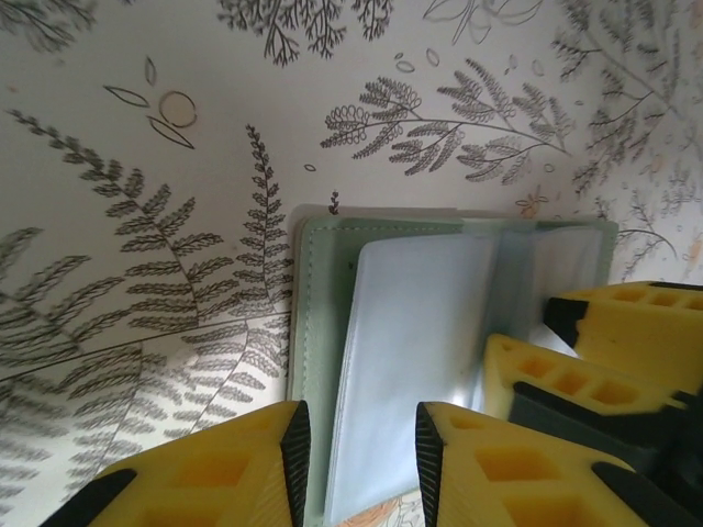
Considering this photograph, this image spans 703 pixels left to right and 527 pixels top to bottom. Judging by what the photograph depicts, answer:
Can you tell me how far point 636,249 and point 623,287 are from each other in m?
0.069

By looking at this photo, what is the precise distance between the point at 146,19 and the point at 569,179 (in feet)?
0.514

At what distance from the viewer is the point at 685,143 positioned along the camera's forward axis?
21.9cm

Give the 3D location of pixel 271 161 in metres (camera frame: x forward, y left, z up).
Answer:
(0.104, 0.020, 0.025)

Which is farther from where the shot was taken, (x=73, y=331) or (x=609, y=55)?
(x=609, y=55)

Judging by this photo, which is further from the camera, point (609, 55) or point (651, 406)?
point (609, 55)

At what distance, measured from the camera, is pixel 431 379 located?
0.146 m

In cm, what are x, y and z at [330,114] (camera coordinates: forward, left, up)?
(10.9, 0.6, 3.8)

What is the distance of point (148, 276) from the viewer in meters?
0.096

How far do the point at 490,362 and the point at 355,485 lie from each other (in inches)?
2.41

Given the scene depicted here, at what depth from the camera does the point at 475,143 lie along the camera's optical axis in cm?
13.9

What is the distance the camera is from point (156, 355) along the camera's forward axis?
0.333 ft

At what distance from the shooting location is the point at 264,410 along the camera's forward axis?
84mm

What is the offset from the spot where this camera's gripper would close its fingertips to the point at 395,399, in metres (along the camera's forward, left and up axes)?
(0.045, -0.011, -0.009)

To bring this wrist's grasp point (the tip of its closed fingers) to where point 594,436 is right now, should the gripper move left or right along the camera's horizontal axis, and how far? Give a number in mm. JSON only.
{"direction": "right", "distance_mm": 56}

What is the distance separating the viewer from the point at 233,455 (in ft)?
0.230

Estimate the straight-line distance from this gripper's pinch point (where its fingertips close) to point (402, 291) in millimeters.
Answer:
45

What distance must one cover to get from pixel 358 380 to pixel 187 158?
0.076 meters

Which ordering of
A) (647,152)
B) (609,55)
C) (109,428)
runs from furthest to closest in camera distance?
(647,152) > (609,55) > (109,428)

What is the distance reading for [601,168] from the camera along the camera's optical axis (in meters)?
0.183

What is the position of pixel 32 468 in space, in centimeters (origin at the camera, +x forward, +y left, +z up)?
(9.3, 7.1, -4.5)

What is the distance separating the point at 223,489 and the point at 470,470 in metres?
0.035

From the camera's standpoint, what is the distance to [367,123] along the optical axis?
0.116 m

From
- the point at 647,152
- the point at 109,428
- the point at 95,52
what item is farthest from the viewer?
the point at 647,152

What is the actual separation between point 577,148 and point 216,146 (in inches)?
5.59

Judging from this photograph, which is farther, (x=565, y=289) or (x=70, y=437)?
(x=565, y=289)

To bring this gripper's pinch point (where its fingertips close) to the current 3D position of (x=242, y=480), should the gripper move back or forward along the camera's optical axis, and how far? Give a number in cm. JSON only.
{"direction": "back", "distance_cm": 3.3}
